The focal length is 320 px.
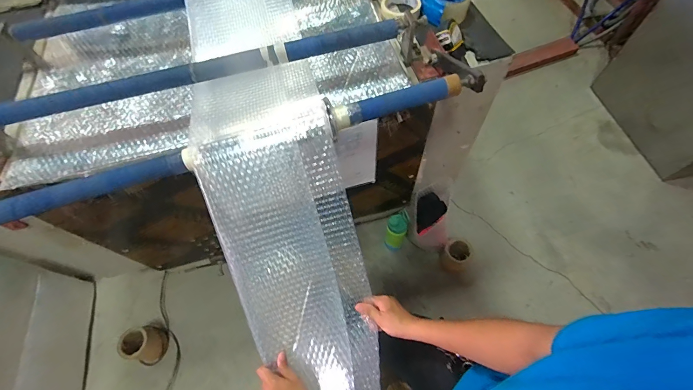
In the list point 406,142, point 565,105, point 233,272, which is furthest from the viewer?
point 565,105

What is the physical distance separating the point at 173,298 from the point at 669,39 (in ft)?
6.903

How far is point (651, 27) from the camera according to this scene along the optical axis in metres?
1.224

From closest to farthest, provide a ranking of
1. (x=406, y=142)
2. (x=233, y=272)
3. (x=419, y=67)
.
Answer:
(x=233, y=272) < (x=419, y=67) < (x=406, y=142)

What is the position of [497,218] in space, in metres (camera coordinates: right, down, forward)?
(0.628, 0.098, 1.311)

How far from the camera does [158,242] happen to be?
104.1cm

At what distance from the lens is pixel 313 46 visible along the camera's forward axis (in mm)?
615

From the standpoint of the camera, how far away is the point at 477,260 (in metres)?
1.255

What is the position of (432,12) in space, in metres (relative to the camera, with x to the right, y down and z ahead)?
(0.204, -0.434, 0.750)

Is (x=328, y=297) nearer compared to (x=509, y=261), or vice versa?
(x=328, y=297)

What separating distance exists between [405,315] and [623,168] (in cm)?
138.7

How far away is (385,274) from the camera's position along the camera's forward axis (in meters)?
1.219

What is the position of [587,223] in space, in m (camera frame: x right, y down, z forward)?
(0.978, 0.116, 1.279)

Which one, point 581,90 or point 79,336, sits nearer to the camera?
point 79,336

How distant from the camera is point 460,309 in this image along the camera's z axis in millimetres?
1190

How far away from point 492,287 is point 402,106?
0.968m

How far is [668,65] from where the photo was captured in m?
1.212

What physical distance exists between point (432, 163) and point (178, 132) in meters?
0.717

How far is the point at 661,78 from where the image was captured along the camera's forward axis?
4.134 ft

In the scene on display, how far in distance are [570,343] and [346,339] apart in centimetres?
35.9

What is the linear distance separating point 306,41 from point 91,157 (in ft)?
1.598

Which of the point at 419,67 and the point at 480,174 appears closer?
the point at 419,67

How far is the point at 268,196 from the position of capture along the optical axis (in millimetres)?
527
